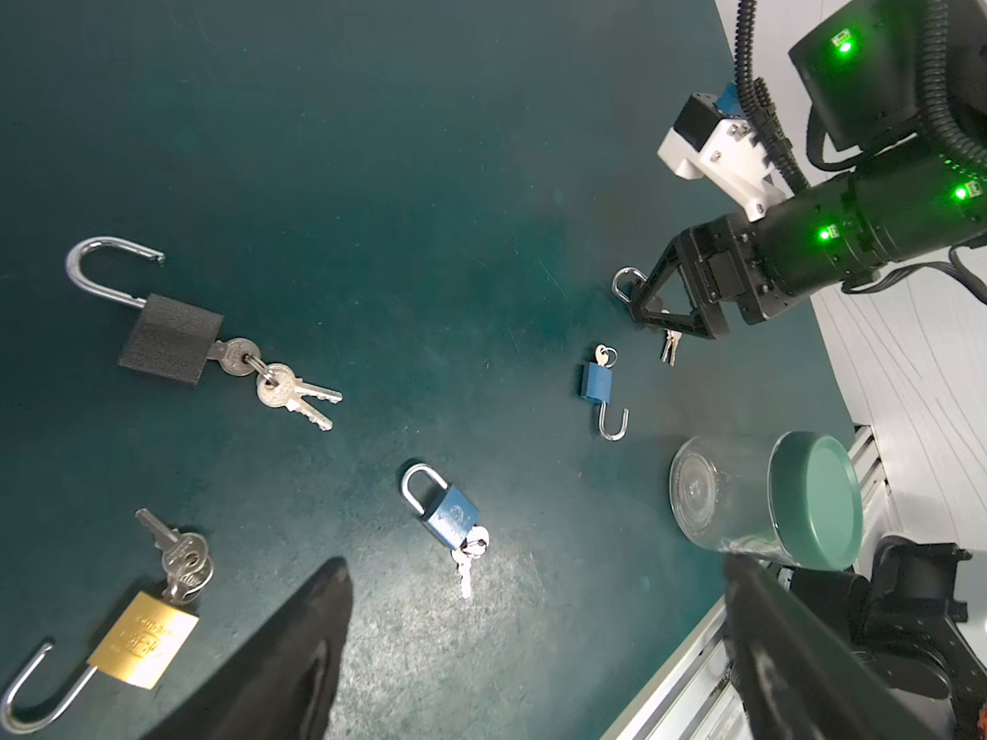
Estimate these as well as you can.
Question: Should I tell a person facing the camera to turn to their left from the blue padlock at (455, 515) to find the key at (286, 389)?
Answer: No.

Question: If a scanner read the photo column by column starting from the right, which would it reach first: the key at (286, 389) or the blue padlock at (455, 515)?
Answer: The blue padlock.

